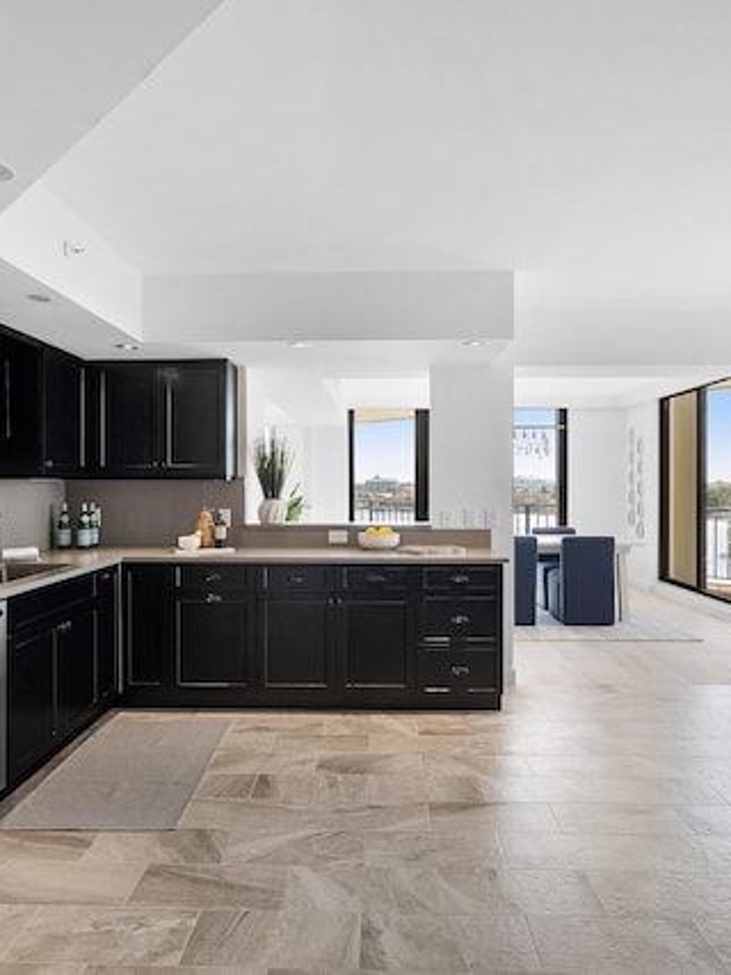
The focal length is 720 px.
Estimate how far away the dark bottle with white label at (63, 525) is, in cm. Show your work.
Opposite edges: (62, 502), (63, 549)
Physical span ≈ 31.6 cm
Span in the image = √((63 − 62)² + (549 − 502)²) = 47 px
Depth = focal length × physical span ÷ span in the image = 720 × 31.6 ÷ 47 = 484.1 cm
